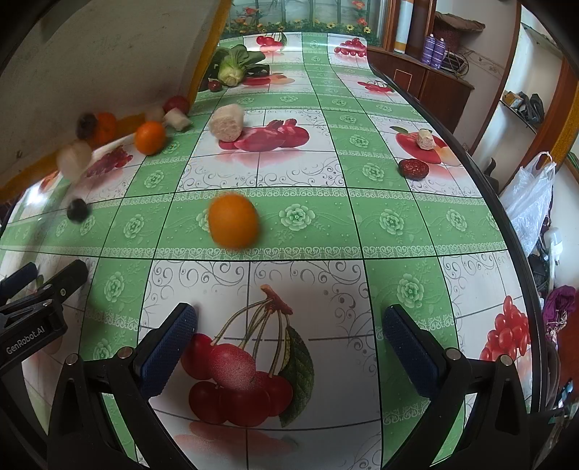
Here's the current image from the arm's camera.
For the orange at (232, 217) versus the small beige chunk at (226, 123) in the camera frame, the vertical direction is down.
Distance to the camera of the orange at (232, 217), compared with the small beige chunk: closer.
